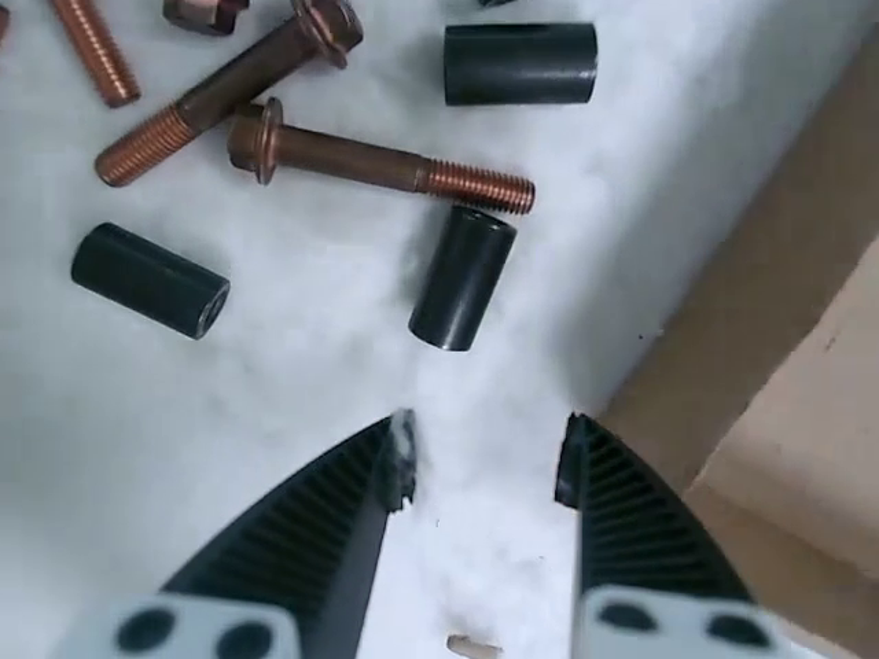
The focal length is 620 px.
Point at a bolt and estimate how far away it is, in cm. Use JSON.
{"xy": [371, 158], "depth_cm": 15.0}
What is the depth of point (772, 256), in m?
0.139
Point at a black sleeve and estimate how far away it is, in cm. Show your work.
Position in the image: (463, 278)
Edges: (434, 345), (486, 215)
Apparent span = sqrt((486 - 434)^2 + (345 - 215)^2) = 140 px
Actual span: about 3.5 cm
Depth = focal length * actual span / apparent span = 620 * 3.5 / 140 = 15.5 cm
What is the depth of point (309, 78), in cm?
15.4
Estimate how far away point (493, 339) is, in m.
0.175
